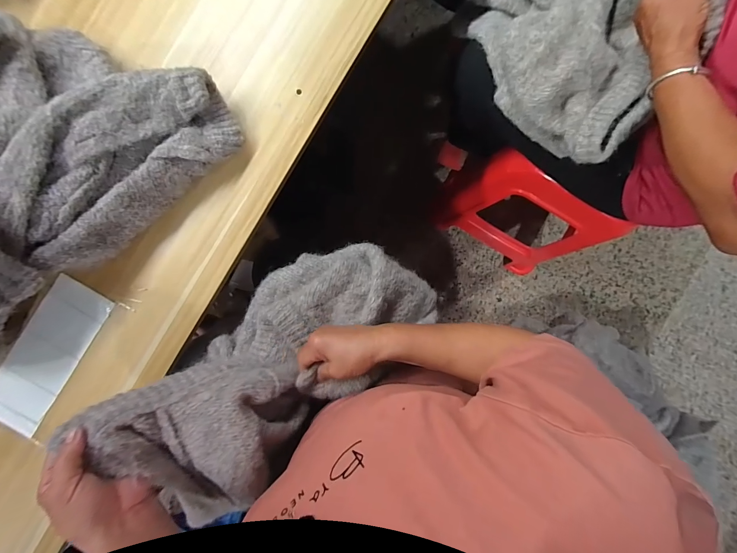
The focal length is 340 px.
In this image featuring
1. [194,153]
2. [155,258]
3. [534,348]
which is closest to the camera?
[534,348]

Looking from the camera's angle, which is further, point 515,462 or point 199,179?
point 199,179

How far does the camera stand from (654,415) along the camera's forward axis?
2.859 feet

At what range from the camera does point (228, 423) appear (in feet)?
1.112

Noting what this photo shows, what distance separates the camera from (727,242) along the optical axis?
0.362 metres

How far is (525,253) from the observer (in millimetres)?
1005

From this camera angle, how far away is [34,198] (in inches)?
13.08

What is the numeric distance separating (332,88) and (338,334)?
1.005 ft

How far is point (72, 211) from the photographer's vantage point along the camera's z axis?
1.151 ft

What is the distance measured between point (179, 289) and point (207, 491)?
0.761 feet

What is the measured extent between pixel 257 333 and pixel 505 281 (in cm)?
93.3

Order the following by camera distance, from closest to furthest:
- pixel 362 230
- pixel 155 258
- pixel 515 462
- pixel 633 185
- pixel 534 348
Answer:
pixel 515 462, pixel 534 348, pixel 155 258, pixel 633 185, pixel 362 230

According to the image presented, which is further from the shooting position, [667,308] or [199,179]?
[667,308]

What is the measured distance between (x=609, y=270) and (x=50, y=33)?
4.673ft

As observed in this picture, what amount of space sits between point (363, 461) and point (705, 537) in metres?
0.203

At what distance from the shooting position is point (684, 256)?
1.152 m

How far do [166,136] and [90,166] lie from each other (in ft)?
0.260

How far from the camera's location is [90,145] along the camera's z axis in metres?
0.343

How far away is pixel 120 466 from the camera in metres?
0.310

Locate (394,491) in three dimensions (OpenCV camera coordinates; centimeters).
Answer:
(1.8, 15.2, 24.0)

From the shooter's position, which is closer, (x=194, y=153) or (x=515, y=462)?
(x=515, y=462)

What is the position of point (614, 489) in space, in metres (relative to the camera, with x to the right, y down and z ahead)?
(0.129, 0.112, 0.179)

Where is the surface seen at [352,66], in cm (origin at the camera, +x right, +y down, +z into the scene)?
(-2.1, -26.8, 43.5)
